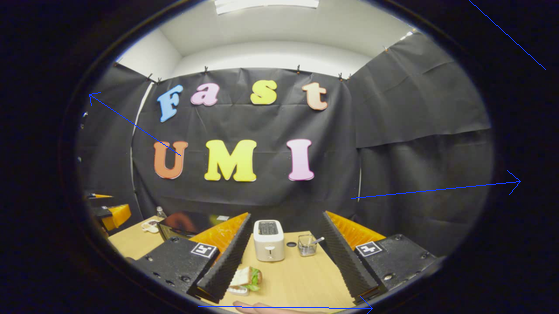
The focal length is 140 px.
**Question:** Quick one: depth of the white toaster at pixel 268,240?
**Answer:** The distance between the lens and the white toaster at pixel 268,240 is 46.1 centimeters.

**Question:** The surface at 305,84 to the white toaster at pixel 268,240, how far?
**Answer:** The distance from the surface at 305,84 to the white toaster at pixel 268,240 is 122.6 centimeters.

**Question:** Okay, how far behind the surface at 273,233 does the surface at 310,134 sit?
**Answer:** The depth of the surface at 310,134 exceeds that of the surface at 273,233 by 44.7 centimeters.

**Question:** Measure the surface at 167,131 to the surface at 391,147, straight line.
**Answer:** The surface at 391,147 lies at a distance from the surface at 167,131 of about 155.4 centimeters.

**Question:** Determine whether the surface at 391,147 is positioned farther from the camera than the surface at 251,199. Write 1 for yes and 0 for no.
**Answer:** 0

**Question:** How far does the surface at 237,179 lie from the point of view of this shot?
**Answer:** In this image, the depth of the surface at 237,179 is roughly 90.1 centimeters.

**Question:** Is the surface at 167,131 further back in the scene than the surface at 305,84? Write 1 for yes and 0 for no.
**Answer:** 0

